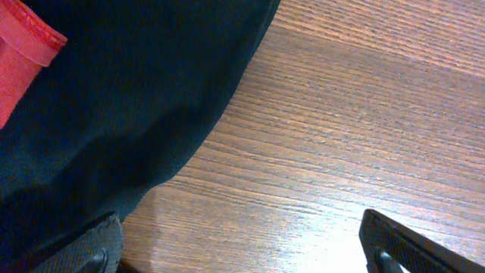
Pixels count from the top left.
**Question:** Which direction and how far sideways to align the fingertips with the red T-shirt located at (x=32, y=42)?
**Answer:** The horizontal offset in the image from the tool tip to the red T-shirt located at (x=32, y=42) is 8.7 centimeters to the left.

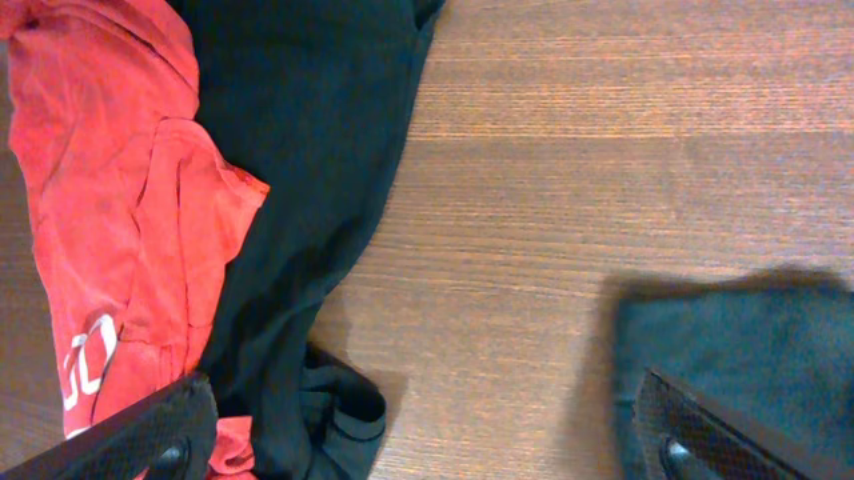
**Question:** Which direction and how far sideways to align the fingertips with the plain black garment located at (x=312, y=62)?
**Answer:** The horizontal offset in the image from the tool tip to the plain black garment located at (x=312, y=62) is 7.9 centimeters to the left.

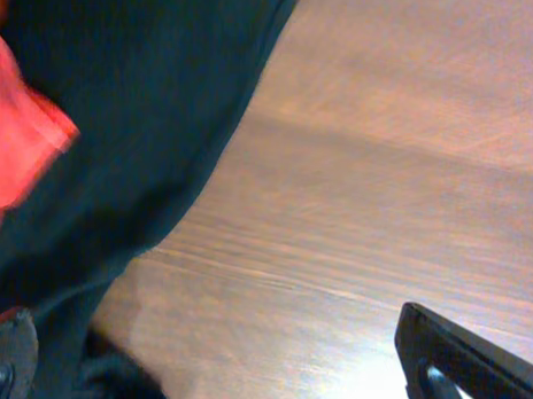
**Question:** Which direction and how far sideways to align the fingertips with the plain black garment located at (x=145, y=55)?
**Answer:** The horizontal offset in the image from the tool tip to the plain black garment located at (x=145, y=55) is 4.2 centimeters to the left.

